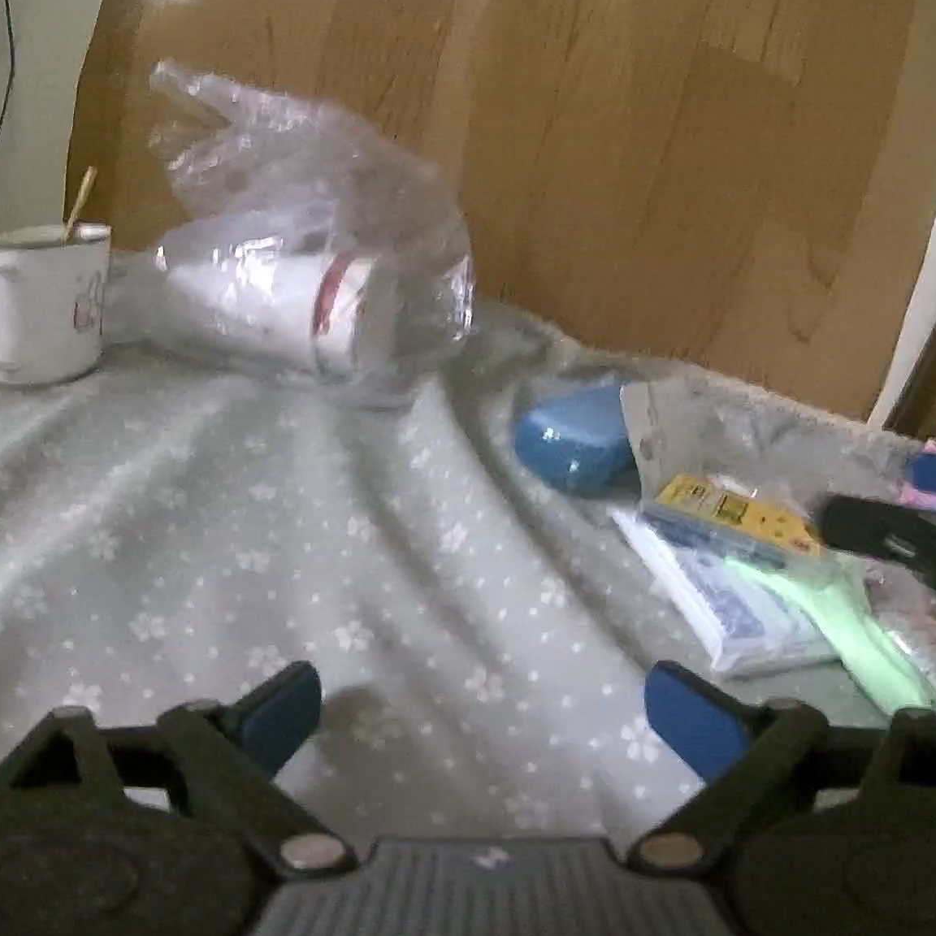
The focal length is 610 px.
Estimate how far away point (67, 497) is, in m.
0.191
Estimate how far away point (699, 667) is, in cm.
20.4
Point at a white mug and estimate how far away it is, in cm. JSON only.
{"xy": [42, 301], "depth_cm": 24.1}
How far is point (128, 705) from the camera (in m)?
0.133
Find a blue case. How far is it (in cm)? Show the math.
Position in the image: (574, 443)
Edges: (517, 457), (628, 438)
Apparent span = √((628 - 517)² + (457 - 438)²) = 113 px
Actual span ≈ 5.5 cm
Depth = focal length × actual span / apparent span = 610 × 5.5 / 113 = 29.7 cm
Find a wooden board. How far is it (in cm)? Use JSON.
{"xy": [639, 134], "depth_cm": 36.0}
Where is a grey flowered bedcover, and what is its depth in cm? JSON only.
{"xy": [152, 540], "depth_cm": 18.6}
